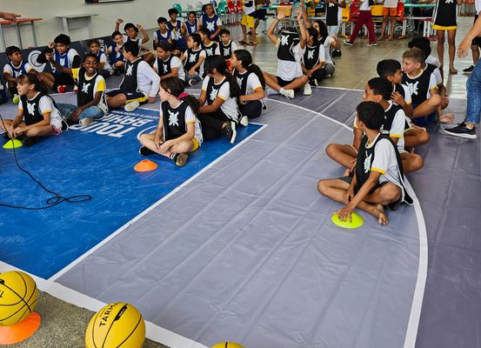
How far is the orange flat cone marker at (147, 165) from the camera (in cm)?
481.2
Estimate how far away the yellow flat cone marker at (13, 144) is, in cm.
564.1
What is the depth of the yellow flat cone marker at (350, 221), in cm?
360.2
